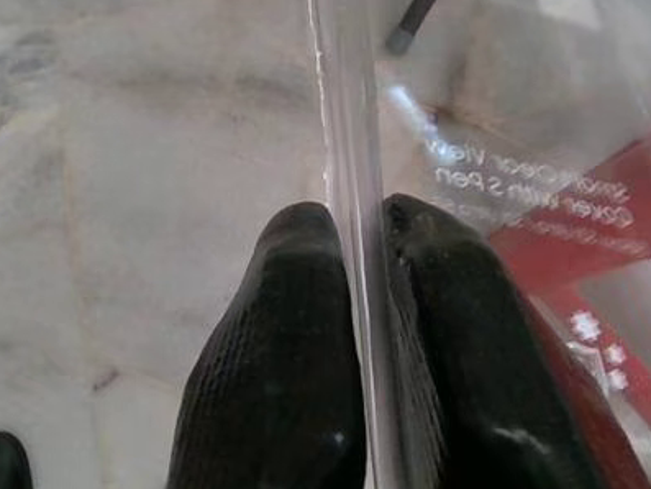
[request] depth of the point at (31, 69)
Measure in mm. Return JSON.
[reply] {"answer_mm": 771}
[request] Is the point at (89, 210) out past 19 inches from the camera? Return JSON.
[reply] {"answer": true}
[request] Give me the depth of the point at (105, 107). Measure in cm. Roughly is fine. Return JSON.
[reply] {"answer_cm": 76}
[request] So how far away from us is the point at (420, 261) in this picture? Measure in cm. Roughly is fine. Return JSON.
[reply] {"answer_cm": 7}
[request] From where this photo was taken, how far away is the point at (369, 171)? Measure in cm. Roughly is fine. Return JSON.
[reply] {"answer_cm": 10}
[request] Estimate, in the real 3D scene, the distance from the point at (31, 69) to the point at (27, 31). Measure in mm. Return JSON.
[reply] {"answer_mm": 55}
